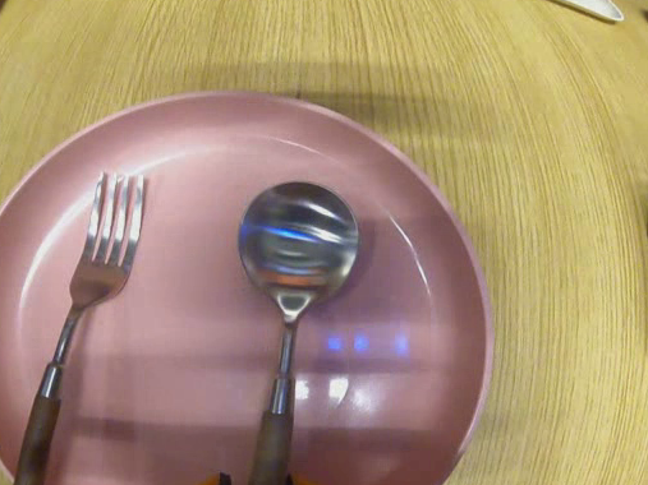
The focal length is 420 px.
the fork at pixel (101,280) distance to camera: 0.16 meters.
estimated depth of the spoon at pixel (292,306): 0.15 meters.
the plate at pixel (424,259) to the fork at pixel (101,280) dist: 0.13 meters.
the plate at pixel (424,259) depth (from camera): 0.16 meters.
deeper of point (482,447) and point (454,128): Point (454,128).
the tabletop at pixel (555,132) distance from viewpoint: 0.20 meters.
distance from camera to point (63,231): 0.16 meters.
